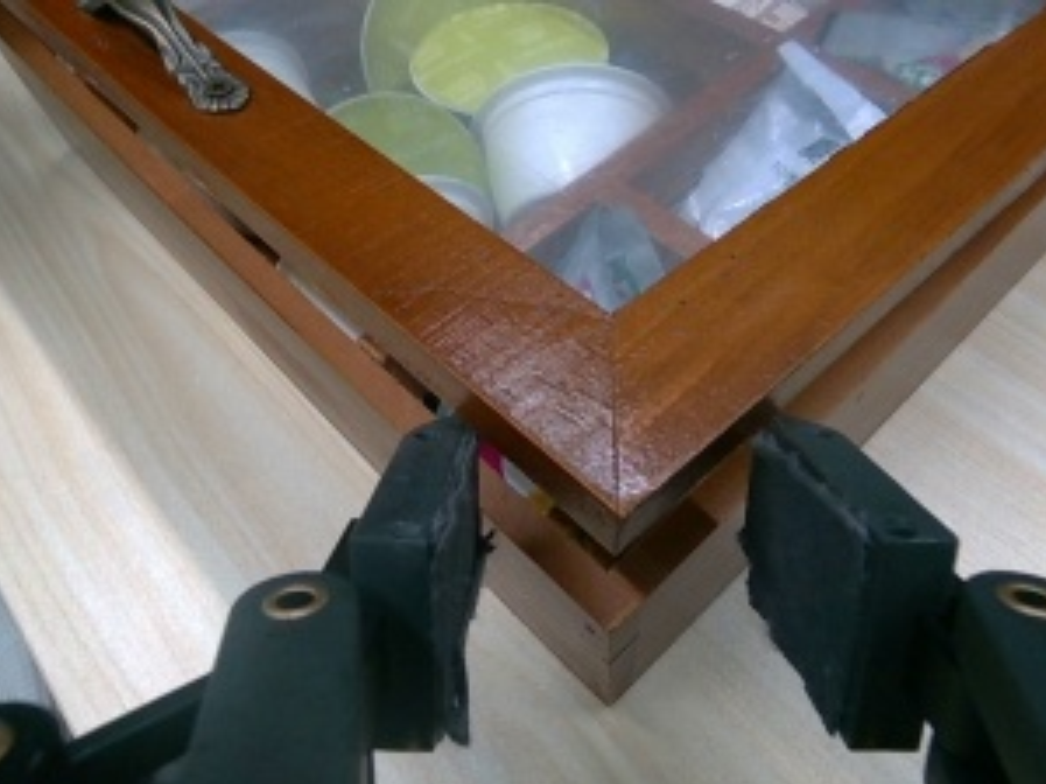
Question: Does the white cup at 557,120 fit in 2 cm of space side to side?
A. No
B. Yes
Answer: A. No

